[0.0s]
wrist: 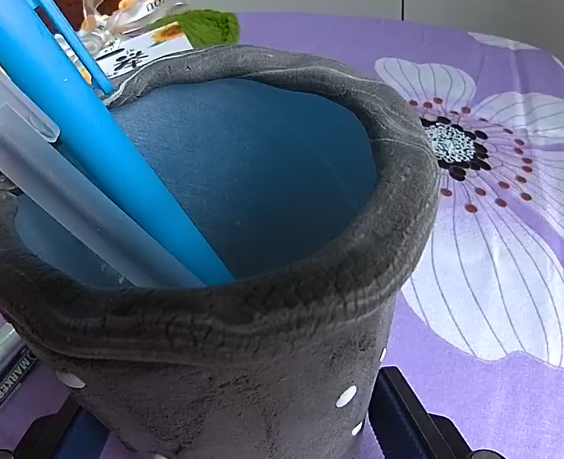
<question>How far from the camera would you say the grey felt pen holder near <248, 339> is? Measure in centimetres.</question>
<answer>Approximately 4.3 cm.</answer>
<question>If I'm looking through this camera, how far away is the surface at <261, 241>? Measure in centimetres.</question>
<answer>Its depth is about 9.9 cm.</answer>
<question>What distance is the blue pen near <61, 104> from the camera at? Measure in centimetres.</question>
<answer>6.0 cm.</answer>
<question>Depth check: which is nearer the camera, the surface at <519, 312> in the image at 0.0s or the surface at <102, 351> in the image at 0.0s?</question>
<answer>It's the surface at <102, 351> in the image at 0.0s.</answer>
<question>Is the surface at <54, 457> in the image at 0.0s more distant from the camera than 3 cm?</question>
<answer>yes</answer>
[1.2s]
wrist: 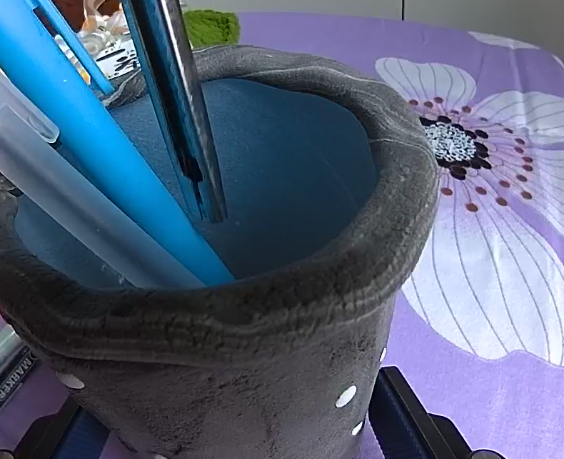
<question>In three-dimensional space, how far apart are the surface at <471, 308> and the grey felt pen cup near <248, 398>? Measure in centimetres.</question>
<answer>They're about 12.5 cm apart.</answer>
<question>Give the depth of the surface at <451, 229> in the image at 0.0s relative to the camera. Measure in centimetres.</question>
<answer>Maybe 18.2 cm.</answer>
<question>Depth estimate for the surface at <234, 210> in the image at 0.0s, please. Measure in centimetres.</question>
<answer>Its depth is about 9.8 cm.</answer>
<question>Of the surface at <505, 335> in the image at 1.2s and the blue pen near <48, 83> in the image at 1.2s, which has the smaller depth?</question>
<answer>Looks like the blue pen near <48, 83> in the image at 1.2s.</answer>
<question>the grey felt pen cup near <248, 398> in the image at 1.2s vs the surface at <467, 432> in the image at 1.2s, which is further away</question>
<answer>I'd go with the surface at <467, 432> in the image at 1.2s.</answer>
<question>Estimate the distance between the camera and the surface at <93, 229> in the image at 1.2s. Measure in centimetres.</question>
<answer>The depth is 6.7 cm.</answer>
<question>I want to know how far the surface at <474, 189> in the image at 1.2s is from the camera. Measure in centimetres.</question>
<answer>Around 20.0 cm.</answer>
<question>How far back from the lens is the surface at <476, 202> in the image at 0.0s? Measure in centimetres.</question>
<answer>19.4 cm or so.</answer>
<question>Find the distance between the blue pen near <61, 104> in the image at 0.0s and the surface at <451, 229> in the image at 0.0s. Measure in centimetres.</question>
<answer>Close to 16.4 cm.</answer>
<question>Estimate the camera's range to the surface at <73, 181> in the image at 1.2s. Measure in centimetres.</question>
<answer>6.3 cm or so.</answer>
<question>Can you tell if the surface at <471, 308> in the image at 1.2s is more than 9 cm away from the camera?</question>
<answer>yes</answer>
